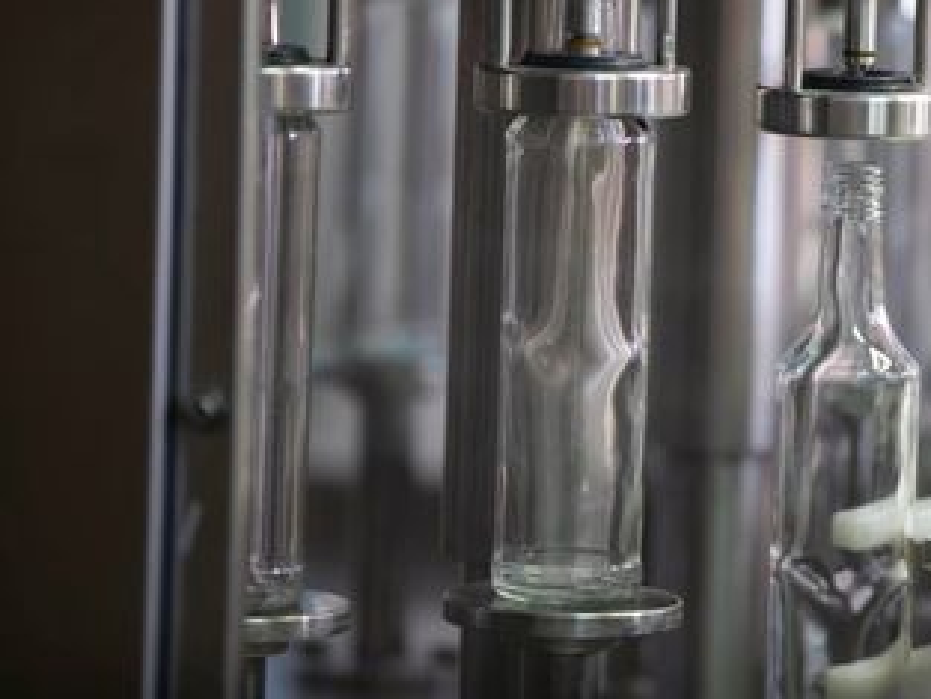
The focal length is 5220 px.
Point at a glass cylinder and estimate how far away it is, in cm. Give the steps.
Position in the image: (281, 358)
Endpoints: (275, 608), (292, 114)
Apparent span = sqrt((292 - 275)^2 + (608 - 114)^2) = 494 px
Physical span ≈ 26.6 cm
Distance = focal length * physical span / apparent span = 5220 * 26.6 / 494 = 281.1 cm
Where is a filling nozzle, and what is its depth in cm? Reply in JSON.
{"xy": [861, 7], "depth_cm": 275.2}
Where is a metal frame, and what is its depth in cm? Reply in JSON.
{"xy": [858, 105], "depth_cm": 267.9}
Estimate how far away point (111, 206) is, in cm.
238.4
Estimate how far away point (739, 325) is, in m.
3.33
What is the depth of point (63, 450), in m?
2.40
